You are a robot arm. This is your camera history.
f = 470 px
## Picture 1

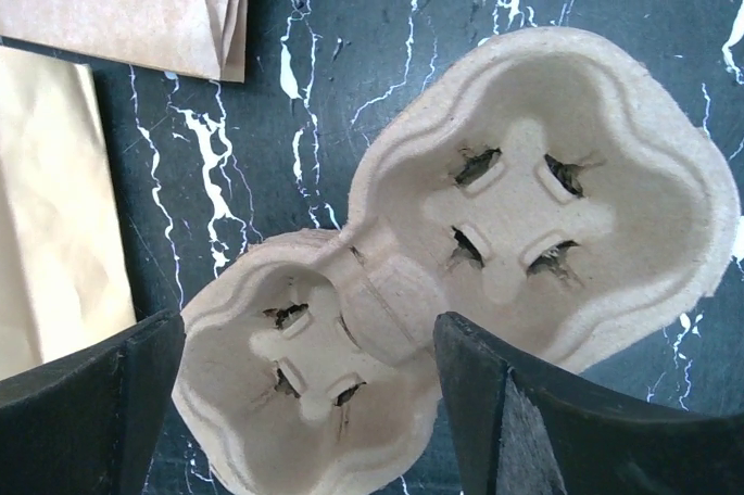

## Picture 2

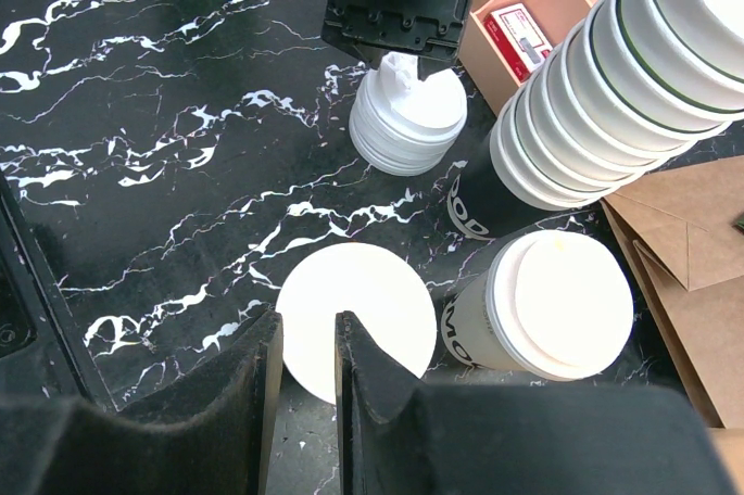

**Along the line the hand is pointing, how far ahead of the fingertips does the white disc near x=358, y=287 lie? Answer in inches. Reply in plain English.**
I'd say 2.5in.

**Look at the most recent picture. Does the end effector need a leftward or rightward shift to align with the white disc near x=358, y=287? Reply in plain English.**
Right!

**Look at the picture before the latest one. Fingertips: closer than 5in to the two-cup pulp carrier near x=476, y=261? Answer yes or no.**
Yes.

